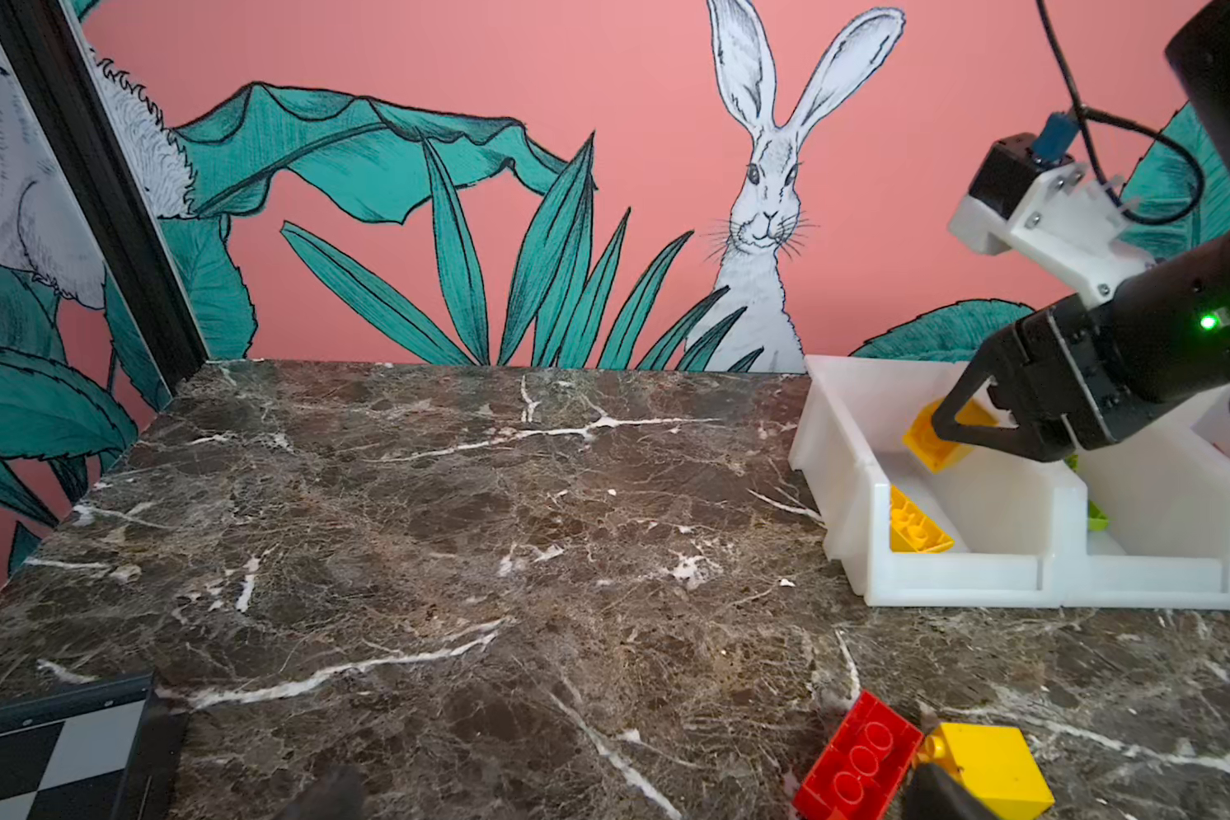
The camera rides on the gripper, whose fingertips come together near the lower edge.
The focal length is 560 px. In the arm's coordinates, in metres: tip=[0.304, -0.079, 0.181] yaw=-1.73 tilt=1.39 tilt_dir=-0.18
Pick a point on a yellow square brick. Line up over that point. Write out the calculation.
Yellow square brick: pixel (981, 753)
Spot straight below the gripper: below the picture
Error right in the picture ~ 0.173 m
Error up in the picture ~ 0.083 m
Picture right, in the arm's axes = (cos(yaw), sin(yaw)) = (cos(-1.73), sin(-1.73)) = (-0.159, -0.987)
Picture up, in the arm's axes = (-sin(yaw), cos(yaw)) = (0.987, -0.159)
Move = error right * picture right + error up * picture up = 0.173 * (-0.159, -0.987) + 0.083 * (0.987, -0.159) = (0.054, -0.184) m
Target = tip + move = (0.304, -0.079) + (0.054, -0.184) = (0.358, -0.263) m
Distance to move = sqrt(0.054**2 + (-0.184)**2) = 0.192 m
Already lined up (within 0.02 m)? 0.192 >= 0.02, so no
